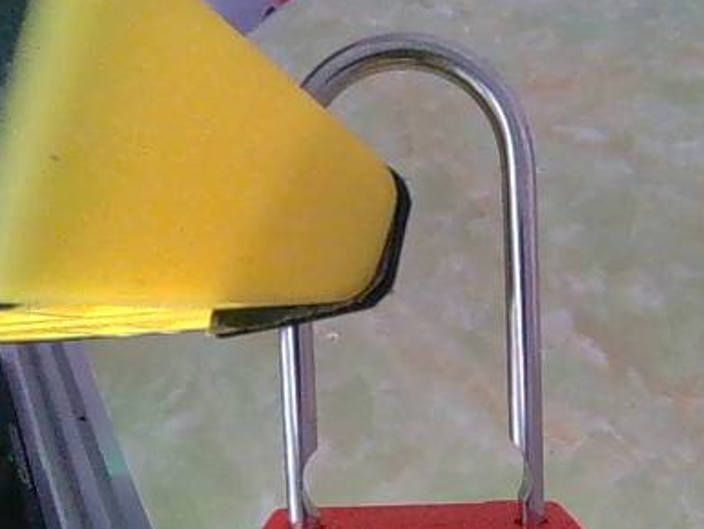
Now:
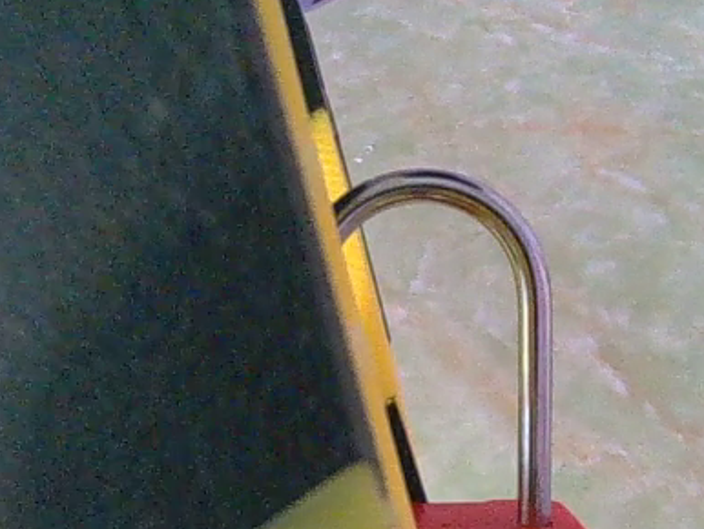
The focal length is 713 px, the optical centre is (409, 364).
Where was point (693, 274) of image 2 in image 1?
[665, 219]
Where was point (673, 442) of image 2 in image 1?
[663, 407]
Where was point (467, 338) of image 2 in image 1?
[441, 336]
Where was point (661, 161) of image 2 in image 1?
[618, 103]
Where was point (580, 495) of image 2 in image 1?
[570, 481]
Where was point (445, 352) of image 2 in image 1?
[421, 356]
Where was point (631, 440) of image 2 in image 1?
[618, 413]
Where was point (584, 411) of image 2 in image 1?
[566, 391]
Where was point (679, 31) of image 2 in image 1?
out of view
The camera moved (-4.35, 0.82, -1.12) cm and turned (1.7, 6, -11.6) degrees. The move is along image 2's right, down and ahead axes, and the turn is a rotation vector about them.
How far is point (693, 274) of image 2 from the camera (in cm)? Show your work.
Same point in image 1: (665, 219)
Lens distortion: small
With the camera's turn undone = (665, 219) rotated by (-1.7, -6, 11.6) degrees = (604, 290)
Shift in x = 604 - 693 = -89 px
Pixels from centre = 604 - 409 = 195 px
Depth = (focal length · move right - pixels from centre · move ahead) / shift = (713 · (-4.35) - 195 · (-1.12)) / (-89) = (-3101.55 - (-218.4)) / (-89) = -2883.15 / (-89) = 32.4 cm
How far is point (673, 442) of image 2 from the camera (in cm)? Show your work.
Same point in image 1: (663, 407)
Lens distortion: small
With the camera's turn undone = (663, 407) rotated by (-1.7, -6, 11.6) degrees = (567, 468)
Shift in x = 567 - 673 = -106 px
Pixels from centre = 567 - 409 = 158 px
Depth = (focal length · move right - pixels from centre · move ahead) / shift = (713 · (-4.35) - 158 · (-1.12)) / (-106) = (-3101.55 - (-176.96)) / (-106) = -2924.59 / (-106) = 27.6 cm
